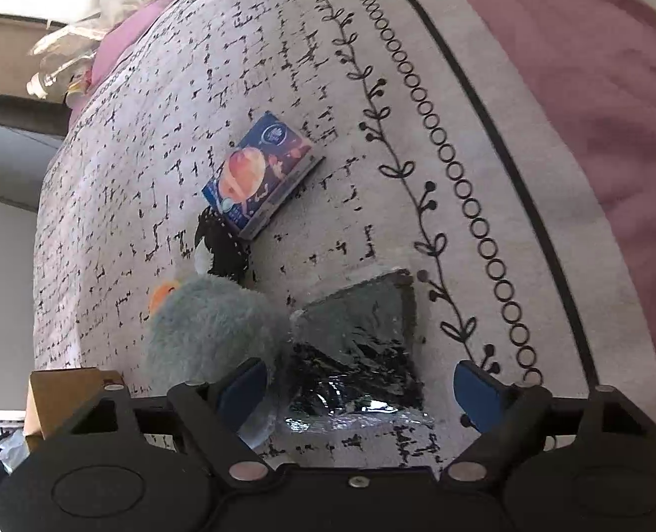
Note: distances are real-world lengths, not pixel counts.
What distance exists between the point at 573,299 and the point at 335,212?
133 mm

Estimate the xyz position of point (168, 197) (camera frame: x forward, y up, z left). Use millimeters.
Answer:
(290, 58, 135)

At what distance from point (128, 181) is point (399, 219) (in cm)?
30.1

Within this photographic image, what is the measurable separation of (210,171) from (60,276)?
38.1 centimetres

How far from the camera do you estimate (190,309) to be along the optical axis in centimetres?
15.9

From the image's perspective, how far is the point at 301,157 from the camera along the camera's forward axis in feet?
0.674

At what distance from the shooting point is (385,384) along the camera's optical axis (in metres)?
0.155

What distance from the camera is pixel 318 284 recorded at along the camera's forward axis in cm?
20.6

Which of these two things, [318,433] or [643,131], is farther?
[318,433]

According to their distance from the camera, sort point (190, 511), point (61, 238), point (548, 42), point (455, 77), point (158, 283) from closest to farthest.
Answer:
point (190, 511) < point (548, 42) < point (455, 77) < point (158, 283) < point (61, 238)

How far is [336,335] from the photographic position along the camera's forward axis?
15.4 cm

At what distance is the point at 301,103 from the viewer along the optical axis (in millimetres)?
232

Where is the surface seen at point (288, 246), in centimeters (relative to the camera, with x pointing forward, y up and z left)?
(22.1, 1.2, 2.4)

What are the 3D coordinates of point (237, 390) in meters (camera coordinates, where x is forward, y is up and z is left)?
(0.108, -0.038, 0.028)

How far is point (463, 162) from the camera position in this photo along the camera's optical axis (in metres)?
0.177

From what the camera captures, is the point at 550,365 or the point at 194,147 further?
the point at 194,147

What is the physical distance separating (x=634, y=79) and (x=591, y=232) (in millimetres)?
81

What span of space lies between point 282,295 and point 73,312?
362 millimetres

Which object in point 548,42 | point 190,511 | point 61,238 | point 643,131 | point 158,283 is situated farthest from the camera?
point 61,238

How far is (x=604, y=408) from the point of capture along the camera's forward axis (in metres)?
0.067

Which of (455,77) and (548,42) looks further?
(455,77)

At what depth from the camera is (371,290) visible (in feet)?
0.503

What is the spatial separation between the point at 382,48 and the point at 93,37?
0.696m
